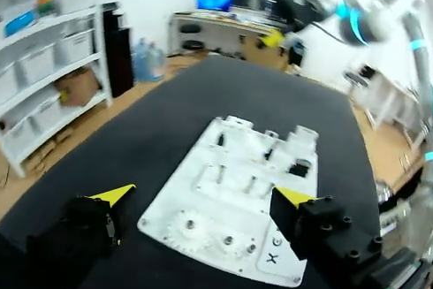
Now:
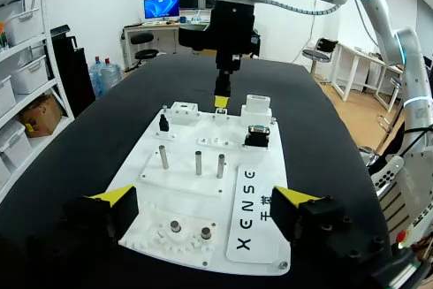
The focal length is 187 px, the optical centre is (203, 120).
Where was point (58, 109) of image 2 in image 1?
[95, 82]
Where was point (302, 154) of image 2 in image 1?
[331, 190]
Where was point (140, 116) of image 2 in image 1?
[192, 122]
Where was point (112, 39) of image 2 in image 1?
[159, 22]
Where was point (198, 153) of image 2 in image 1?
[253, 178]
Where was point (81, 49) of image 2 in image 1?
[127, 29]
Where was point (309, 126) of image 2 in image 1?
[342, 164]
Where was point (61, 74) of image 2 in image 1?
[106, 50]
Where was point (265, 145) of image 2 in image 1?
[304, 176]
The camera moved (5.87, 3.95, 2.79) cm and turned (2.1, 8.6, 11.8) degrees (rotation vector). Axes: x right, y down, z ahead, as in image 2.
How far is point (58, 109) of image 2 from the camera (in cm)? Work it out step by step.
Same point in image 1: (95, 82)
Lens distortion: too large to triangulate
Depth by eye: about 132.7 cm
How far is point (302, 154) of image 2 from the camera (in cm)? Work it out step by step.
Same point in image 1: (331, 190)
Lens distortion: too large to triangulate
Depth by eye: about 29.2 cm
